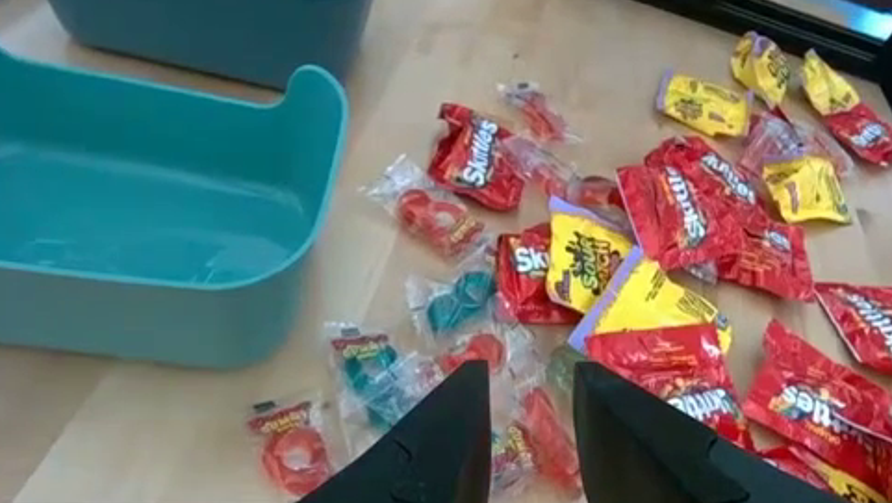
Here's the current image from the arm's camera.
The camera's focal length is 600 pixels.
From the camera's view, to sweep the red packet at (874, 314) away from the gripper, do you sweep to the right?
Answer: Yes
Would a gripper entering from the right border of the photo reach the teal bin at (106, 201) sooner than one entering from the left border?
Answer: No
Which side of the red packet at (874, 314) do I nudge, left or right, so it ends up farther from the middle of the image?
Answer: Left
